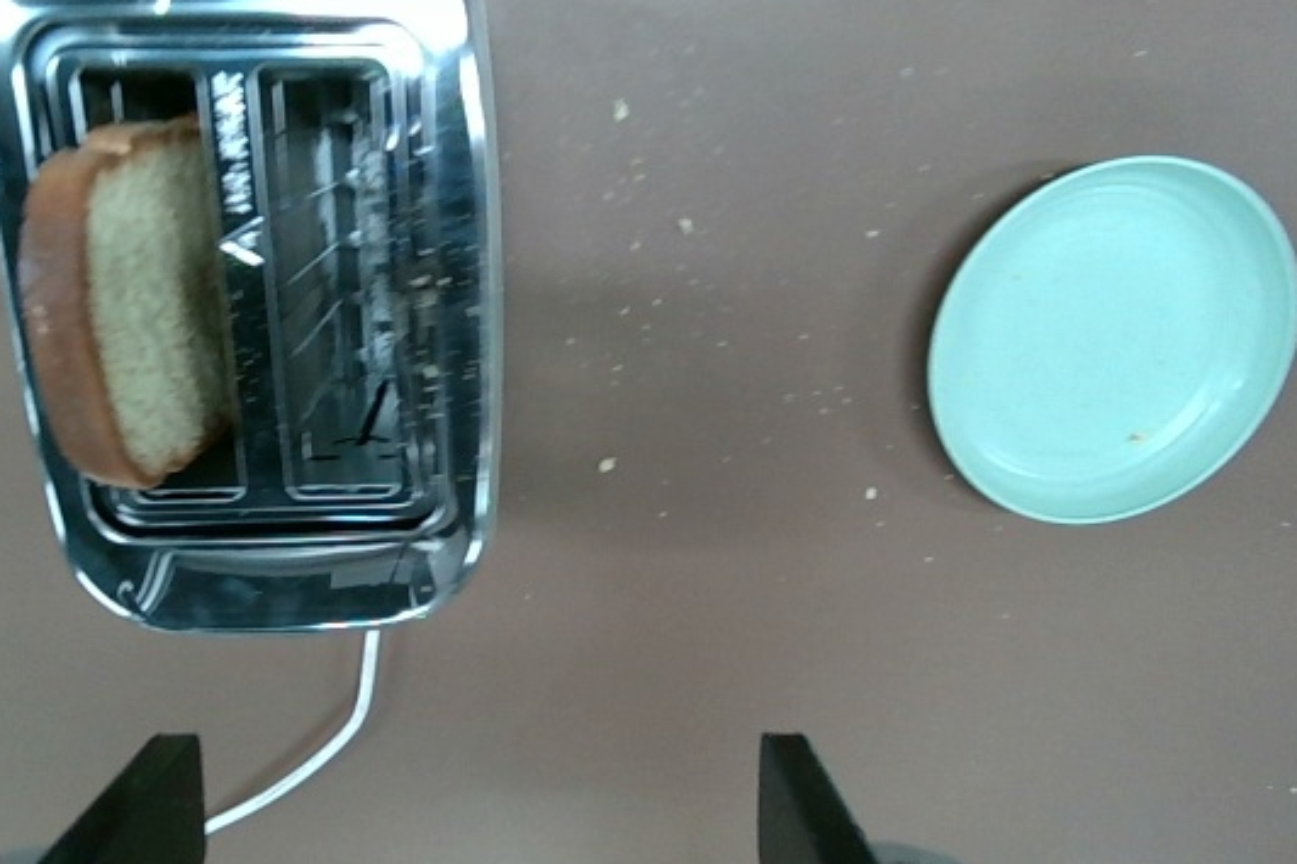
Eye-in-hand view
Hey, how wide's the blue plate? 8 inches.
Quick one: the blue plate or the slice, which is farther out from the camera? The blue plate.
